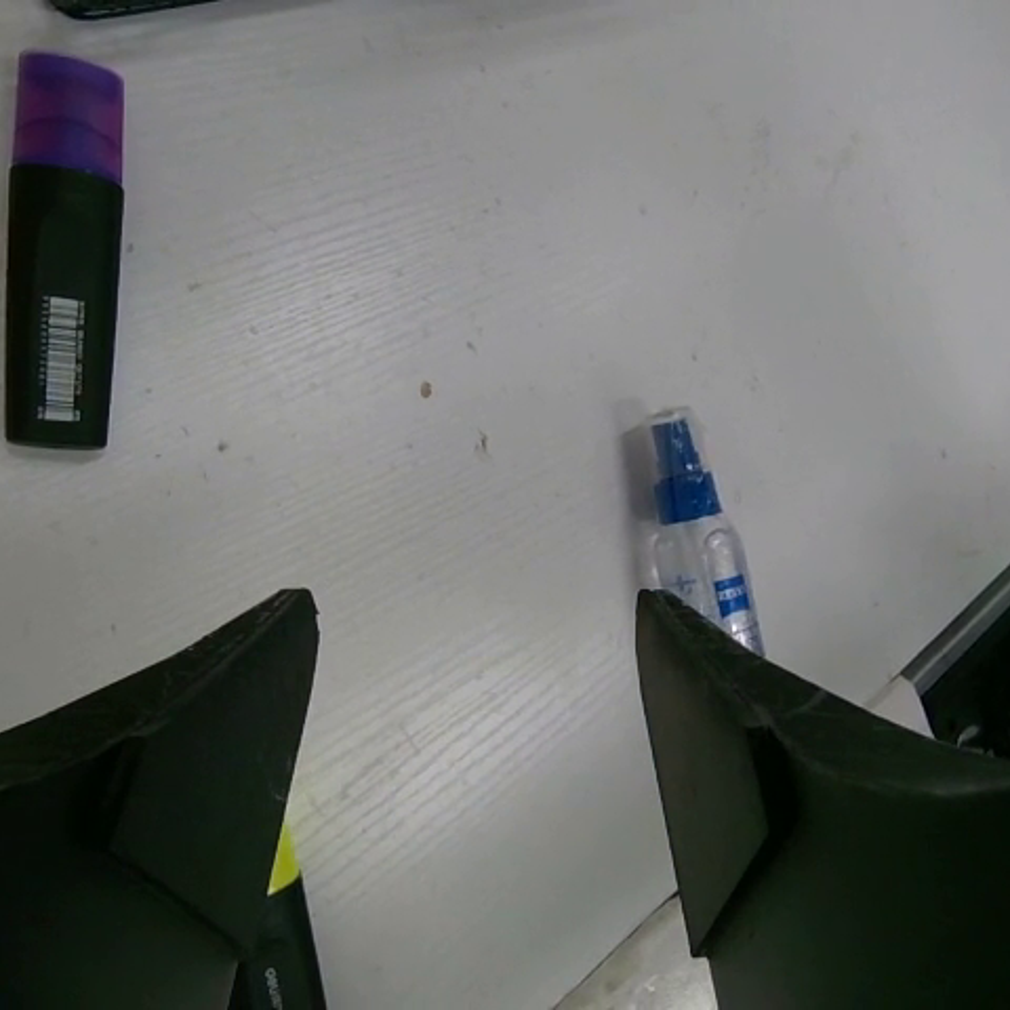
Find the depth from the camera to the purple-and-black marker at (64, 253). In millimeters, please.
215mm
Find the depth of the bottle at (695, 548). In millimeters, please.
299mm
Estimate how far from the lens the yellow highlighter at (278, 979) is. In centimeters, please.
22.1cm
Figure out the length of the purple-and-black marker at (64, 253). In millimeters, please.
106mm
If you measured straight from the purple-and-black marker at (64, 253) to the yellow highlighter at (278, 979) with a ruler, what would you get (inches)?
8.0in
